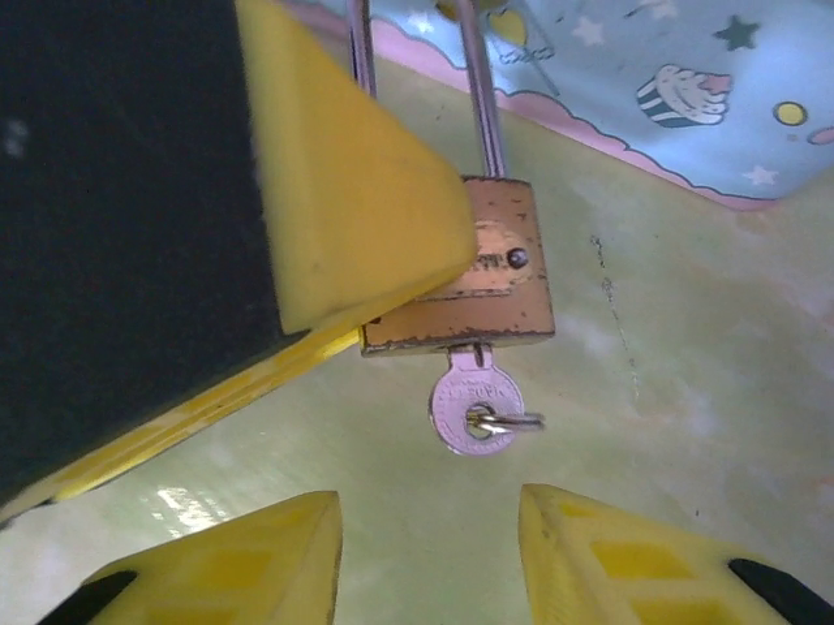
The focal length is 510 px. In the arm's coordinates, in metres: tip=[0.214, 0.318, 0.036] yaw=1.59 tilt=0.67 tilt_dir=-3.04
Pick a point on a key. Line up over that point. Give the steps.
Key: pixel (472, 401)
Spot straight below the gripper: (437, 496)
Gap right in the image ≈ 0.008 m
Gap up in the image ≈ 0.018 m
Image right, in the arm's axes = (cos(yaw), sin(yaw)) = (cos(1.59), sin(1.59)) = (-0.019, 1.000)
Image up, in the arm's axes = (-sin(yaw), cos(yaw)) = (-1.000, -0.019)
Move = gap right * image right + gap up * image up = 0.008 * (-0.019, 1.000) + 0.018 * (-1.000, -0.019) = (-0.018, 0.008) m
Target = tip + move = (0.214, 0.318) + (-0.018, 0.008) = (0.196, 0.326) m
Length of the move = sqrt((-0.018)^2 + 0.008^2) = 0.01970 m
Lined up to begin with (within 0.02 m)? 0.01970 < 0.02, so yes
